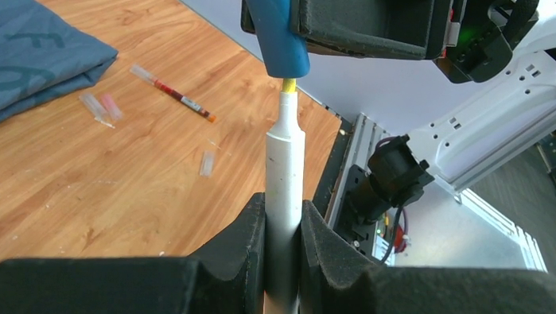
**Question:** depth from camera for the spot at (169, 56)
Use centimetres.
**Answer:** 58.6 cm

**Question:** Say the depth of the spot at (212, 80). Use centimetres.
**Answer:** 60.6 cm

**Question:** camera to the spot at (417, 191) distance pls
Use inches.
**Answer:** 18.7 in

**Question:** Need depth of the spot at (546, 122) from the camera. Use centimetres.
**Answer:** 66.7 cm

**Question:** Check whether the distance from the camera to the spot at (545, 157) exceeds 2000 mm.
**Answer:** Yep

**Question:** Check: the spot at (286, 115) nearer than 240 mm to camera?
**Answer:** Yep

